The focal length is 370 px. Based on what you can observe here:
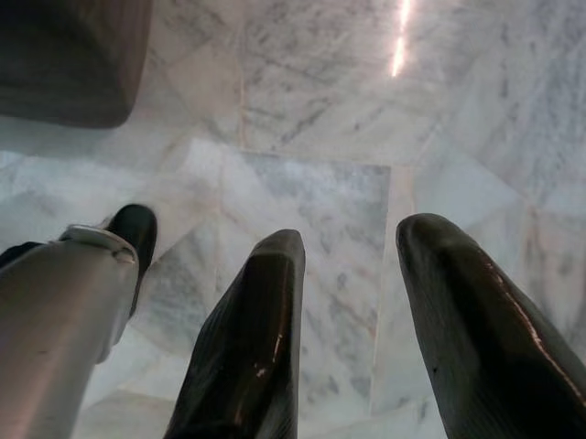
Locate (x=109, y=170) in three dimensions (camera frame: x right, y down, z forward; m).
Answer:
(-0.294, -0.069, 0.594)

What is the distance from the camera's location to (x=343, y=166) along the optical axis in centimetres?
68.2

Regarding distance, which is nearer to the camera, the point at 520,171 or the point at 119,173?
the point at 119,173

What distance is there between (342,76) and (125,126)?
0.381m

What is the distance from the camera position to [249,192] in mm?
645

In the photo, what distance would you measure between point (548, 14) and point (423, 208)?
51.9 centimetres

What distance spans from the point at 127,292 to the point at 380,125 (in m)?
0.560

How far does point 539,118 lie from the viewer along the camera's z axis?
31.81 inches

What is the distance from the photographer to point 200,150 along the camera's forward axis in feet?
2.039

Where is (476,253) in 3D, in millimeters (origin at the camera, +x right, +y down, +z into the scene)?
(37, 8, 73)

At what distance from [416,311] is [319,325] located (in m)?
0.637

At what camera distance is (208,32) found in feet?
2.000

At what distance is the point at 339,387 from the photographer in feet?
2.370

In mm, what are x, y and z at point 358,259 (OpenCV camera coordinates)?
(126, 87, 705)

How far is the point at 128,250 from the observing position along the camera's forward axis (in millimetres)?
274

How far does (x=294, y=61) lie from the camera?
2.114 feet

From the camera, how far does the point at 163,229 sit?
0.617 metres

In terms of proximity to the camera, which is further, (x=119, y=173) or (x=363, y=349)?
(x=363, y=349)

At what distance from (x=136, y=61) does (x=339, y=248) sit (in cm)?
45.5

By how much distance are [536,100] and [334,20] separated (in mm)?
487

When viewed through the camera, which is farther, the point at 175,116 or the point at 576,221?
the point at 576,221
